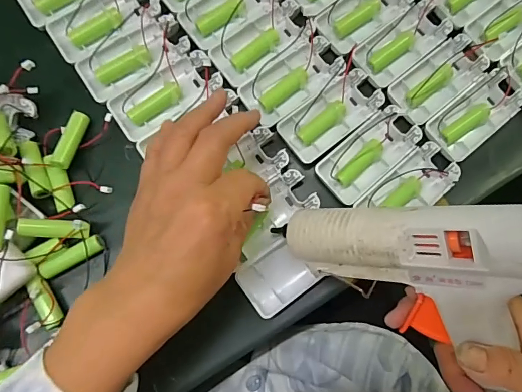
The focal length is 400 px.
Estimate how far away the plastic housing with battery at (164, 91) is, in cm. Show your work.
Endpoints: (115, 121), (209, 63)
True span ≈ 9.7 cm
Span in pixels = sqrt((209 - 115)^2 + (121 - 63)^2) = 110 px
Depth = focal length * true span / span in pixels = 400 * 9.7 / 110 = 35.3 cm
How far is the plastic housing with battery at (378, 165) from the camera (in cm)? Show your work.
Endpoints: (337, 198), (416, 125)
True span ≈ 9.4 cm
Span in pixels = sqrt((416 - 337)^2 + (198 - 125)^2) = 108 px
Depth = focal length * true span / span in pixels = 400 * 9.4 / 108 = 34.8 cm
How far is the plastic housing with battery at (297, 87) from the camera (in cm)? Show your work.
Endpoints: (244, 105), (329, 44)
True span ≈ 9.3 cm
Span in pixels = sqrt((329 - 244)^2 + (105 - 44)^2) = 105 px
Depth = focal length * true span / span in pixels = 400 * 9.3 / 105 = 35.4 cm
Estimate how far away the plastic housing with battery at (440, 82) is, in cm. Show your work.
Endpoints: (405, 118), (485, 56)
True span ≈ 9.2 cm
Span in pixels = sqrt((485 - 405)^2 + (118 - 56)^2) = 101 px
Depth = focal length * true span / span in pixels = 400 * 9.2 / 101 = 36.4 cm
